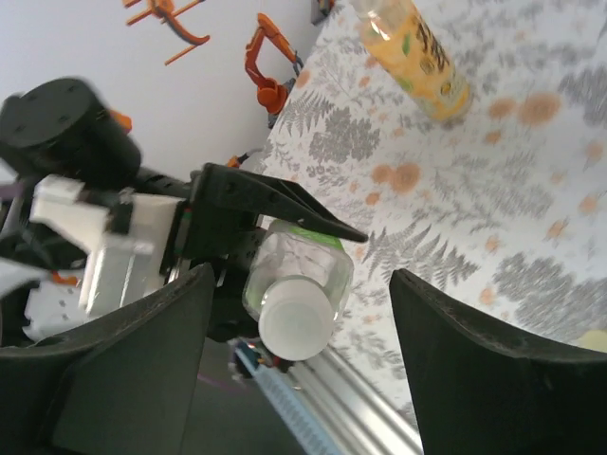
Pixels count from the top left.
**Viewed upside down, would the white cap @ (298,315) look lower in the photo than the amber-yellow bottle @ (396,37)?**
no

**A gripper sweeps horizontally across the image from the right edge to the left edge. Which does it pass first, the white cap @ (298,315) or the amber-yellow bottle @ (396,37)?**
the amber-yellow bottle

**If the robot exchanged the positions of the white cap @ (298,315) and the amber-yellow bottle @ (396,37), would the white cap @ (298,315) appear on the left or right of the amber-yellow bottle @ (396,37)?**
right

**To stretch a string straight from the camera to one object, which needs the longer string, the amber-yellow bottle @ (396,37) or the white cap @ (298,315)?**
the amber-yellow bottle

